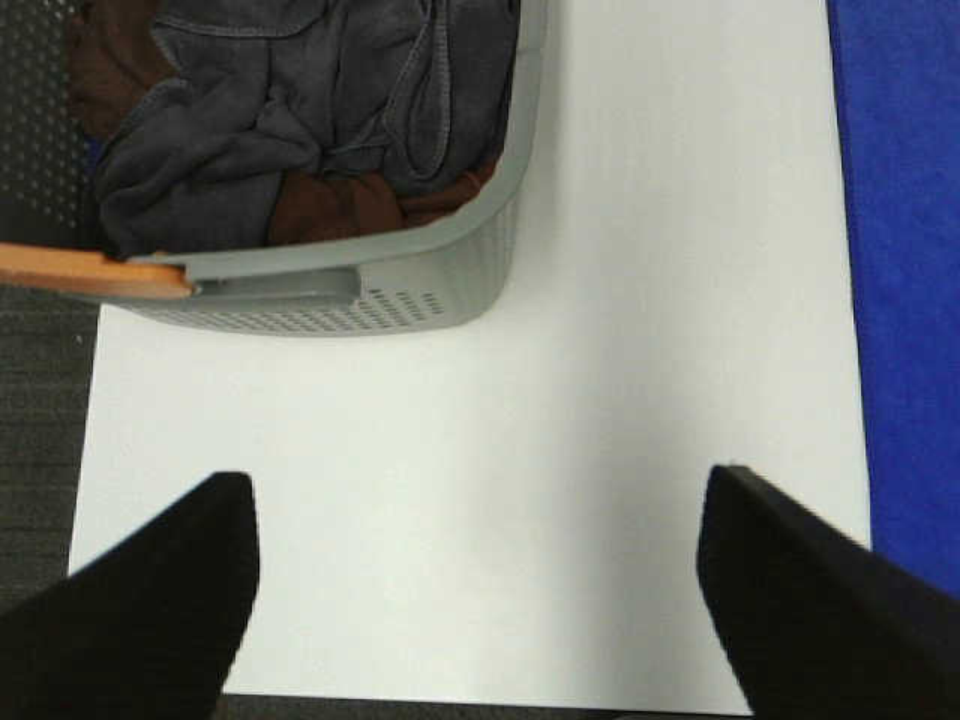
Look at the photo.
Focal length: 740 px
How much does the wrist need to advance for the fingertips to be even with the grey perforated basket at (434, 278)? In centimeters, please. Close to 18.1 cm.
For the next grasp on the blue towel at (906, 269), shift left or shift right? My answer: right.
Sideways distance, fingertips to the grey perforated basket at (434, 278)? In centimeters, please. Roughly 1.4 cm to the left for the grey perforated basket at (434, 278).
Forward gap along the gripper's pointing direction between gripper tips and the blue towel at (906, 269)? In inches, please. Roughly 11.7 in.
